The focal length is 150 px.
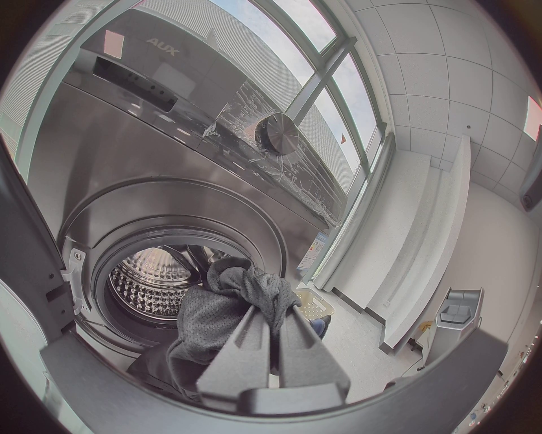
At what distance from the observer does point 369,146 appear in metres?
1.911

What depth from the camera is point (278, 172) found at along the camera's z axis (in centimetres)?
21.1

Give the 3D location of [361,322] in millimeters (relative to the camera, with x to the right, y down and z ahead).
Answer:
(1238, 1463, 1540)

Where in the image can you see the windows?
[338, 113]

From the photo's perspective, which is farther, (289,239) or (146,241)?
(289,239)

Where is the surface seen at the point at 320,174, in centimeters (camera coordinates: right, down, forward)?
(9.7, -8.3, 27.6)

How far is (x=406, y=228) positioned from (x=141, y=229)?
2692mm

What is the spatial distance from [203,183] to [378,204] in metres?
2.600

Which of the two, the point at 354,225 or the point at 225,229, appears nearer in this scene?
the point at 225,229

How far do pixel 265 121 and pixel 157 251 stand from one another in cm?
50.9

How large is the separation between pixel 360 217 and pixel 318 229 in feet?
6.511

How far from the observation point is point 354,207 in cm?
200.9

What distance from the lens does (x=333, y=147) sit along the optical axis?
4.737 ft

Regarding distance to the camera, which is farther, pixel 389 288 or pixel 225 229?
pixel 389 288

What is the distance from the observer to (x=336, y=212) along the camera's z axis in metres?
0.354

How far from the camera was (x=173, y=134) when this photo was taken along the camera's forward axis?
0.126 meters

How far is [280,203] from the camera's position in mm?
245

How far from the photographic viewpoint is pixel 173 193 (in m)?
0.156
